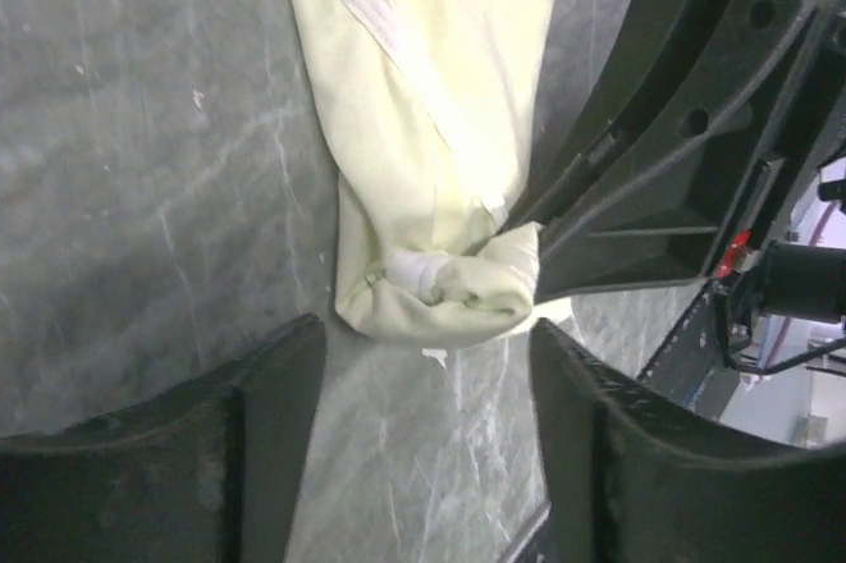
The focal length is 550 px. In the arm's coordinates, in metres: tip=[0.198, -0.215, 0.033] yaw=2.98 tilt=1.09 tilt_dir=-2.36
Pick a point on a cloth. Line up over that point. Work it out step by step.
Cloth: pixel (423, 19)
Going straight down, the gripper lands at: (420, 323)
Offset right in the image ≈ 0.009 m
Offset up in the image ≈ 0.083 m
Image right, in the arm's axes = (cos(yaw), sin(yaw)) = (cos(2.98), sin(2.98)) = (-0.987, 0.161)
Image up, in the arm's axes = (-sin(yaw), cos(yaw)) = (-0.161, -0.987)
Move = offset right × image right + offset up × image up = 0.009 × (-0.987, 0.161) + 0.083 × (-0.161, -0.987) = (-0.022, -0.080) m
New position = tip + move = (0.198, -0.215) + (-0.022, -0.080) = (0.176, -0.295) m
Length of the move = √((-0.022)² + (-0.080)²) = 0.083 m
Lined up already (within 0.02 m)? 0.083 ≥ 0.02, so no
